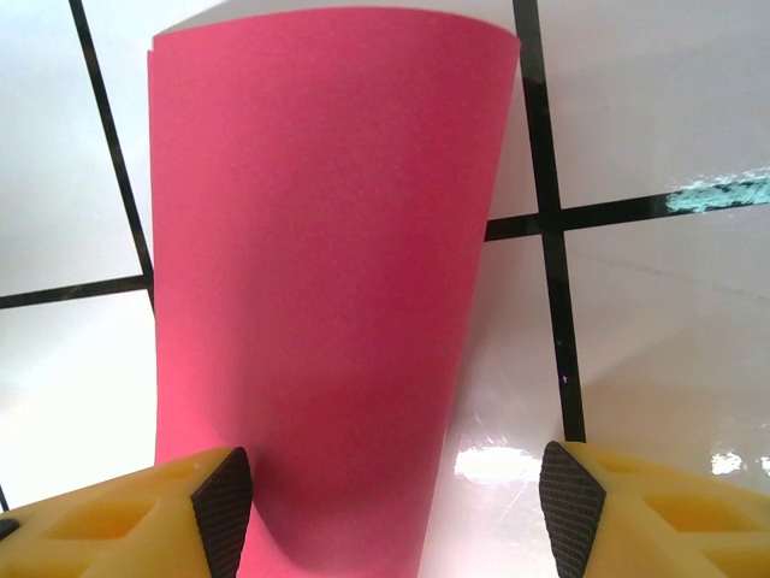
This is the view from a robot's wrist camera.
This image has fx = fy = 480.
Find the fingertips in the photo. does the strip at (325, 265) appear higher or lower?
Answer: higher
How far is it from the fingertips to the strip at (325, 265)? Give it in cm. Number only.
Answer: 4.2
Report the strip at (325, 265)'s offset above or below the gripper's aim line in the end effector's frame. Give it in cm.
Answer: 3.6 up
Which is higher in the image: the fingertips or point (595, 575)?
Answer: the fingertips
